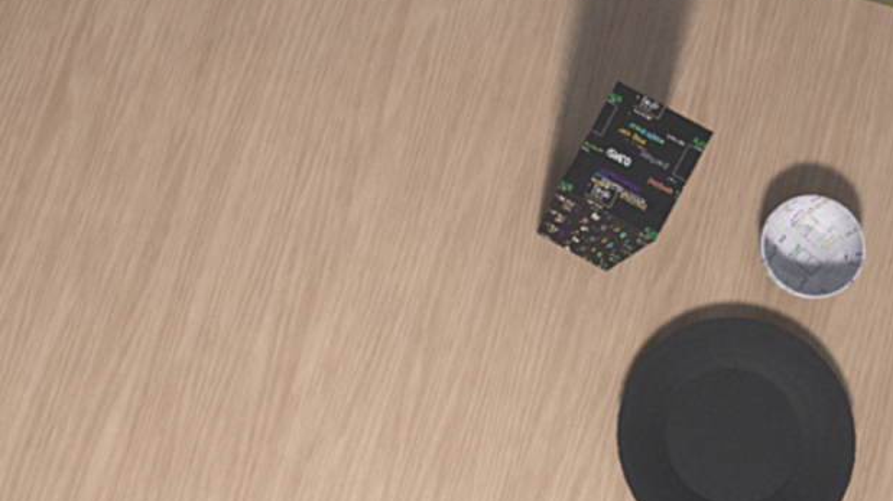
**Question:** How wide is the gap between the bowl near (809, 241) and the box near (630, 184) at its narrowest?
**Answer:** 0.097 meters

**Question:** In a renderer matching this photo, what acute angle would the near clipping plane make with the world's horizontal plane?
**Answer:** 6°

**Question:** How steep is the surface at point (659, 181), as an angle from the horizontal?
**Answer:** 0°

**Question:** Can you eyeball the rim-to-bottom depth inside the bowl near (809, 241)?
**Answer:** 0.033 meters

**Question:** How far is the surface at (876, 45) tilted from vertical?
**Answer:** 90°

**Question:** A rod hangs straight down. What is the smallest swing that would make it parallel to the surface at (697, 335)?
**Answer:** 78°

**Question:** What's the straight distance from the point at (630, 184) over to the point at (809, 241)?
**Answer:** 0.309 meters

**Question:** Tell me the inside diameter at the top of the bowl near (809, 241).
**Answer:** 0.084 meters

